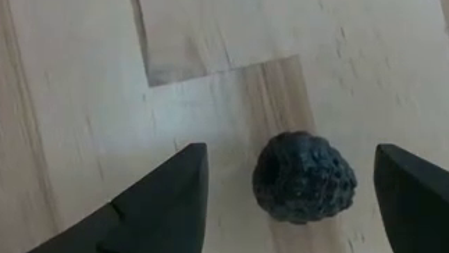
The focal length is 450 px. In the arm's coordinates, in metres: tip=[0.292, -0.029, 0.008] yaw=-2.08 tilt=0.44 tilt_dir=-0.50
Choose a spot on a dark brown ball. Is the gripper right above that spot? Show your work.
Dark brown ball: pixel (305, 178)
Where the gripper would land: (304, 162)
Offset right in the image ≈ 0.000 m
Offset up in the image ≈ -0.004 m
Image right, in the arm's axes = (cos(yaw), sin(yaw)) = (cos(-2.08), sin(-2.08)) = (-0.487, -0.873)
Image up, in the arm's axes = (-sin(yaw), cos(yaw)) = (0.873, -0.487)
Move = offset right * image right + offset up * image up = 0.000 * (-0.487, -0.873) + (-0.004) * (0.873, -0.487) = (-0.003, 0.002) m
Goal = tip + move = (0.292, -0.029) + (-0.003, 0.002) = (0.289, -0.027) m
Length of the move = sqrt((-0.003)^2 + 0.002^2) = 0.004 m
Lined up (within 0.02 m)? 0.004 < 0.02, so yes
